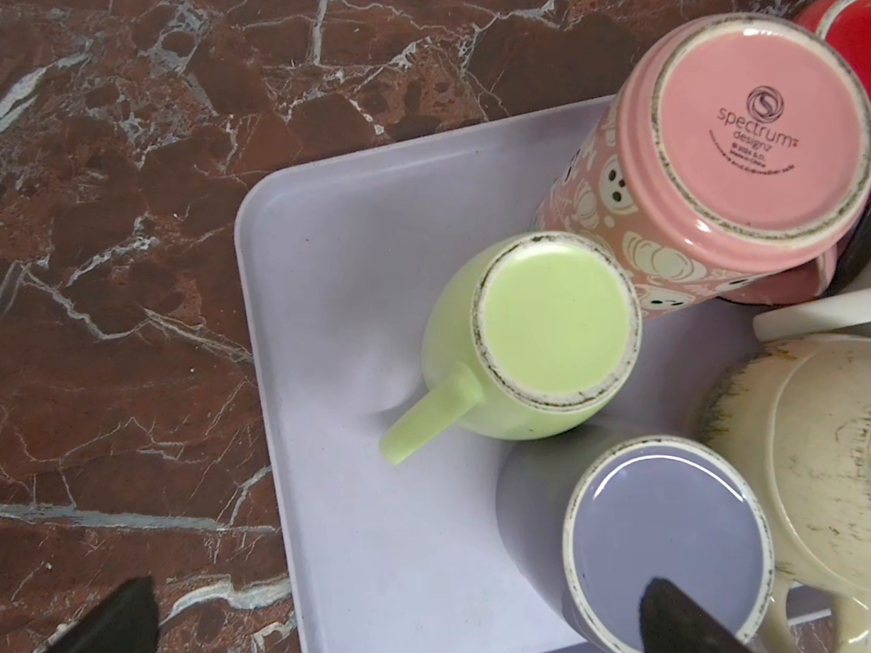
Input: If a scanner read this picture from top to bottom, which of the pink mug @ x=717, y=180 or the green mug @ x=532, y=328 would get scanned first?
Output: The pink mug.
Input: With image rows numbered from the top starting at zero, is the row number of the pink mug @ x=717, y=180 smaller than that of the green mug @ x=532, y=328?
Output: Yes.
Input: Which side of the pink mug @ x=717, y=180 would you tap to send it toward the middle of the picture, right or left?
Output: Right.
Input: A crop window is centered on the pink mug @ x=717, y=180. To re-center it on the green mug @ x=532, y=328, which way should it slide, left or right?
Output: Left.
